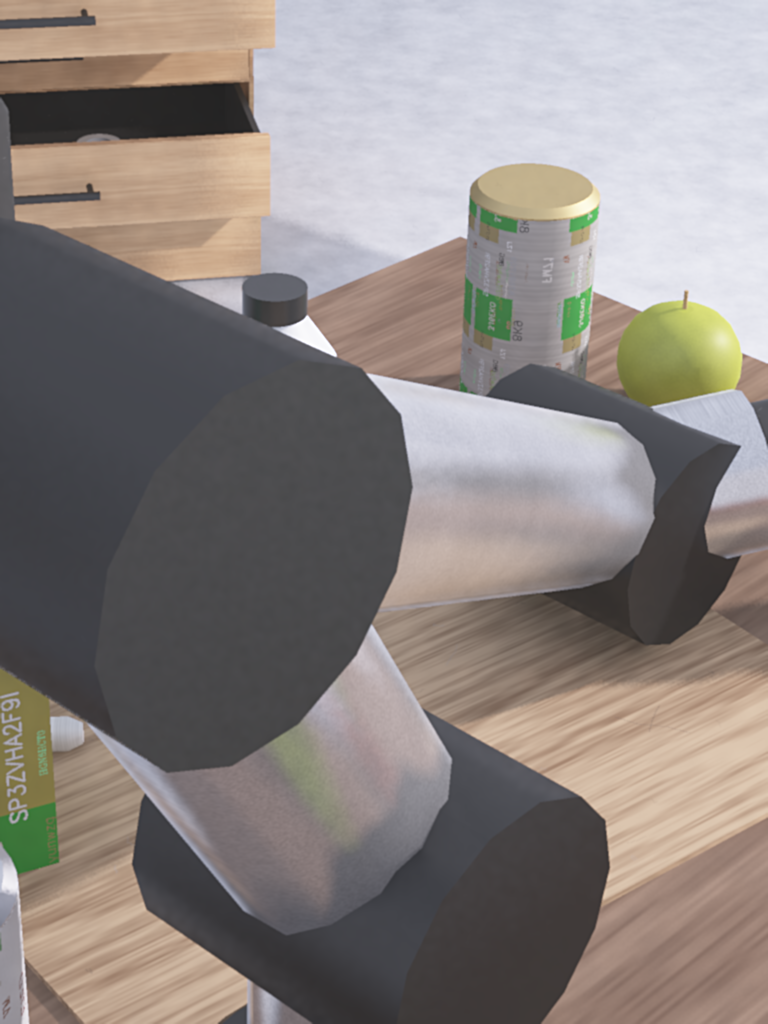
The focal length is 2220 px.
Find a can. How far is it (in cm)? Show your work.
Location: (528, 273)
Edge pixels: (465, 277), (593, 284)
Apparent size = sqrt((593 - 465)^2 + (284 - 277)^2) = 128 px
True size: about 6.5 cm
Distance from the camera = focal length * true size / apparent size = 2220 * 6.5 / 128 = 112.7 cm
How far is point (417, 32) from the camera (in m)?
3.647
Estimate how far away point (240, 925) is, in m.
0.621
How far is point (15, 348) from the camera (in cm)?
46.4
